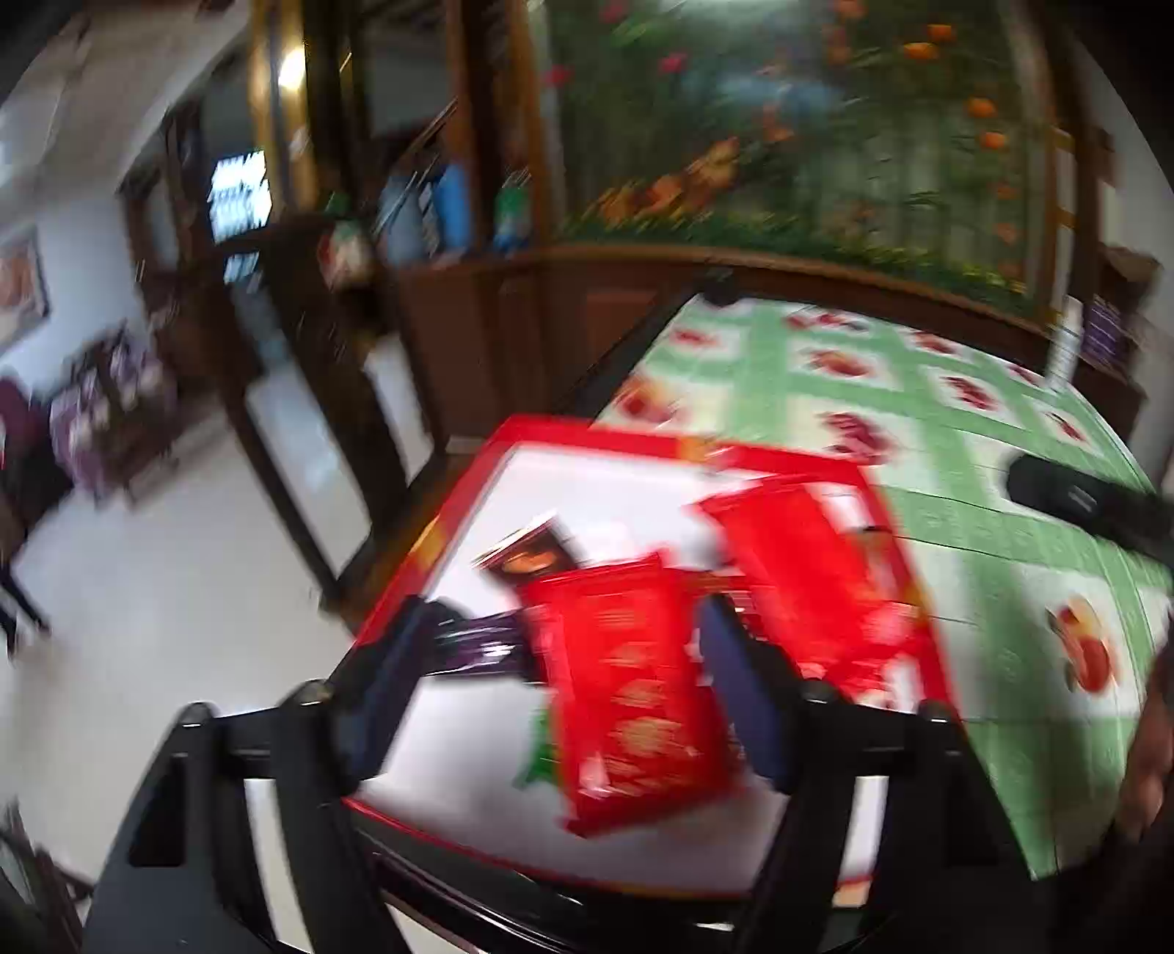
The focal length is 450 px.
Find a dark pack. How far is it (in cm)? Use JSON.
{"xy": [529, 558], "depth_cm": 21.5}
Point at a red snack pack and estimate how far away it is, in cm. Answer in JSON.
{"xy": [632, 690], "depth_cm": 13.7}
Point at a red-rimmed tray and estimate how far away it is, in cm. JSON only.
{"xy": [470, 478], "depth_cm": 27.0}
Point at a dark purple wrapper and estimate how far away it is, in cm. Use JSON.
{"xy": [478, 646], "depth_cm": 17.7}
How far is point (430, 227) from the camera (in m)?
1.49
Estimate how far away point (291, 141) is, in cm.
128.2
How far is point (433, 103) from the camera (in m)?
1.45
